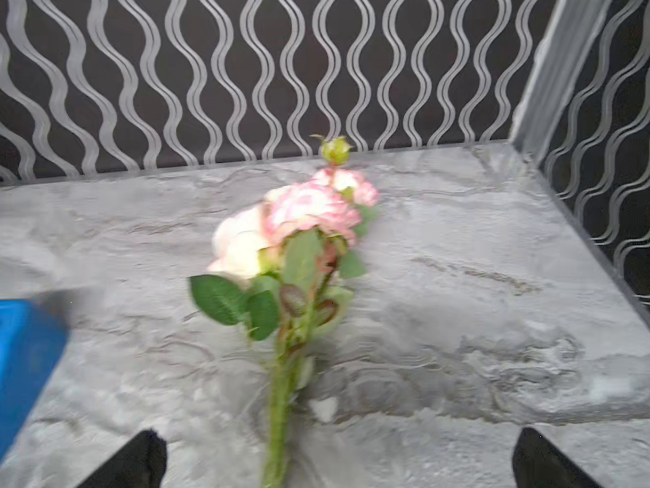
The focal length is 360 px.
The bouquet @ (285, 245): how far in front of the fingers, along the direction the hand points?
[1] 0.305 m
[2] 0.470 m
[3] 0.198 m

3

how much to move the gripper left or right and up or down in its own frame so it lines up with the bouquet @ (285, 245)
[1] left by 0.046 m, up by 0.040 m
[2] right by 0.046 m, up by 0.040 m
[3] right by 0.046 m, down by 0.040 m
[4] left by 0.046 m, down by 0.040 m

4

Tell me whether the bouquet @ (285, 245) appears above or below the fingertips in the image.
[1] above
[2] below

1

